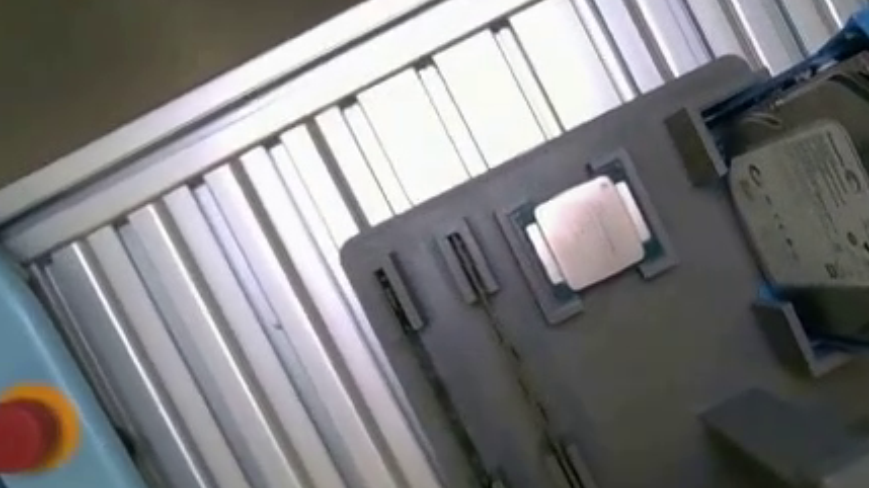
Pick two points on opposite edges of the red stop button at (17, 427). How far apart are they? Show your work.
Real size ≈ 2.9 cm
Edge pixels: (17, 399), (17, 472)
Apparent size = 472 - 399 = 73 px
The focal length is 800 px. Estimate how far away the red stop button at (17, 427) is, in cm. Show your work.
Depth = focal length · real size / apparent size = 800 · 2.9 / 73 = 31.8 cm
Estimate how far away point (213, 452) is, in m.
0.38
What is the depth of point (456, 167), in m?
0.37
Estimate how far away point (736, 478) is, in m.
0.37
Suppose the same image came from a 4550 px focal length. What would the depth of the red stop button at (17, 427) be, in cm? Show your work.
Depth = focal length · real size / apparent size = 4550 · 2.9 / 73 = 180.8 cm
